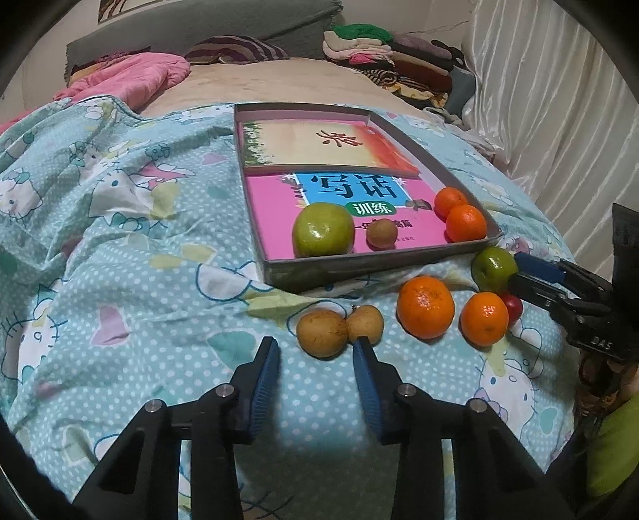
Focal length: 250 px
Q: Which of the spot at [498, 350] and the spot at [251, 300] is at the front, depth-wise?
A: the spot at [251, 300]
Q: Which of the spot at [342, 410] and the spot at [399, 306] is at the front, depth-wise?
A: the spot at [342, 410]
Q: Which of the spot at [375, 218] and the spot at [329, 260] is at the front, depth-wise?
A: the spot at [329, 260]
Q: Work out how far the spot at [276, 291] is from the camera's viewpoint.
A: 0.133 m
